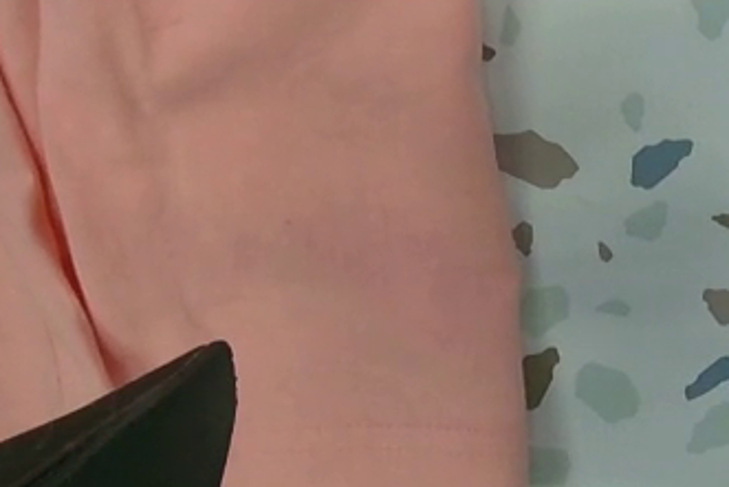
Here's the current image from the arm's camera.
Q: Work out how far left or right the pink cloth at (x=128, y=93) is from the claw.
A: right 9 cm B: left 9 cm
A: B
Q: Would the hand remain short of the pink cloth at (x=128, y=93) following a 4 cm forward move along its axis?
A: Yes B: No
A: A
